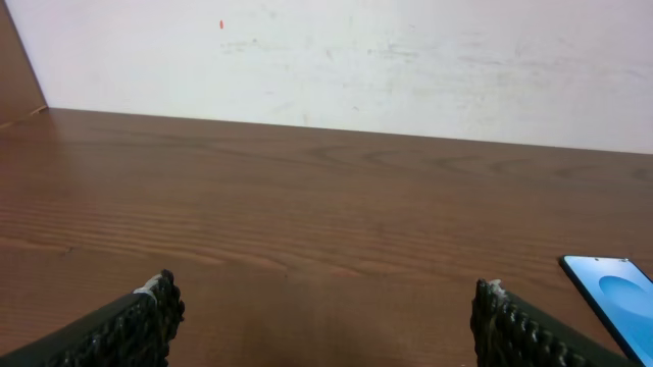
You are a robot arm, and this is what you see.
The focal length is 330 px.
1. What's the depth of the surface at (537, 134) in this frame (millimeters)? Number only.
607
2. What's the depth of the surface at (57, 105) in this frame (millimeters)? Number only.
626
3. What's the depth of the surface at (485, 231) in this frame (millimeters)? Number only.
390
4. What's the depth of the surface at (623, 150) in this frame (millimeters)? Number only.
617
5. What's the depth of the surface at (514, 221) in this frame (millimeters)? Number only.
409
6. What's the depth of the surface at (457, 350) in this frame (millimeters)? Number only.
261
